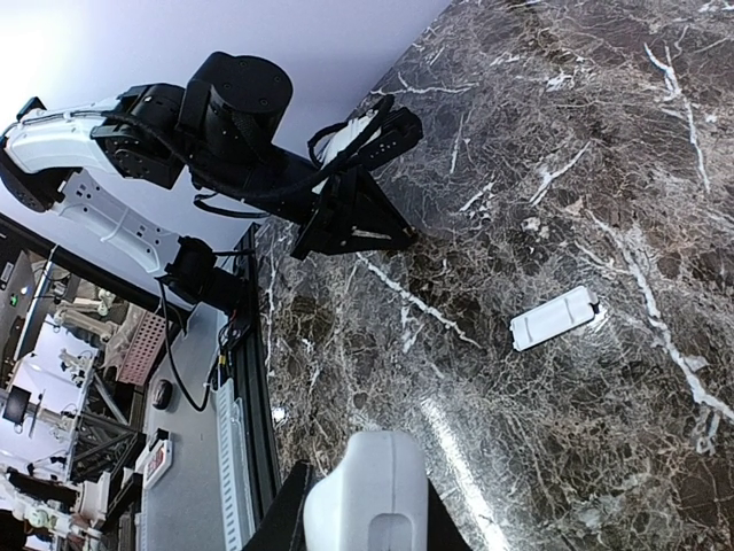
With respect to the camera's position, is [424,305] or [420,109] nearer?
[424,305]

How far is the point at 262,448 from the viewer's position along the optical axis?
40.6 cm

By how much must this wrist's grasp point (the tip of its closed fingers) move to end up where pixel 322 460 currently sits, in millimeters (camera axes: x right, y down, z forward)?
(-30, 112, 231)

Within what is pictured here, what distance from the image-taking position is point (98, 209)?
0.44 m

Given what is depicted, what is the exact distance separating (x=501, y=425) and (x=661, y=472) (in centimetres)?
10.3

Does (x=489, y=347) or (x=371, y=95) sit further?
(x=371, y=95)

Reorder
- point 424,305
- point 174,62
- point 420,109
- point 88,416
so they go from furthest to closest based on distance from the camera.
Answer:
1. point 88,416
2. point 174,62
3. point 420,109
4. point 424,305

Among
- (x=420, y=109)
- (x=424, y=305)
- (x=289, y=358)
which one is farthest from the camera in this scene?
(x=420, y=109)

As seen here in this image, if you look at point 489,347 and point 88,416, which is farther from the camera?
point 88,416

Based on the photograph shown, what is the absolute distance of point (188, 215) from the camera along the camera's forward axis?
0.74 meters

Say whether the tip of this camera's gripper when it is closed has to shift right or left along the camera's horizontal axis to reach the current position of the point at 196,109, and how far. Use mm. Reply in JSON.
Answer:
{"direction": "left", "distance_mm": 112}

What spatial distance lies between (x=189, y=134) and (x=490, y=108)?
29.1 centimetres

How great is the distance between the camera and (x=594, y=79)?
0.27 m

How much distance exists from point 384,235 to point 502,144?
0.461 ft

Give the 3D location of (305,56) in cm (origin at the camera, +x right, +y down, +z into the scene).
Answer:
(-8.9, -38.8, 61.9)

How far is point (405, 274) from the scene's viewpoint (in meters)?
0.36

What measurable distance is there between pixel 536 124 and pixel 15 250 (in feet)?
3.69

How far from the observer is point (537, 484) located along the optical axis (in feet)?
0.60

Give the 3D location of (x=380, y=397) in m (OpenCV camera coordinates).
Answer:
(0.020, 0.099, 0.311)

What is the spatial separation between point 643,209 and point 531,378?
5.14 inches

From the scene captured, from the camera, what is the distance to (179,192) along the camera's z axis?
71.1 centimetres

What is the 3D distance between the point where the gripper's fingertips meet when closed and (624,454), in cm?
15.6

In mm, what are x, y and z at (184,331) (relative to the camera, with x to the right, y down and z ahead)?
(-391, 124, 832)

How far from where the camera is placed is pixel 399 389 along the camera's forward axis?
0.983 ft

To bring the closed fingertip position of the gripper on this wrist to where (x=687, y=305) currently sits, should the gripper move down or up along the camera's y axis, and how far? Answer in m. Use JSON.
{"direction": "up", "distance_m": 0.036}

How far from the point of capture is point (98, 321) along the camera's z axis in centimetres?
110.7
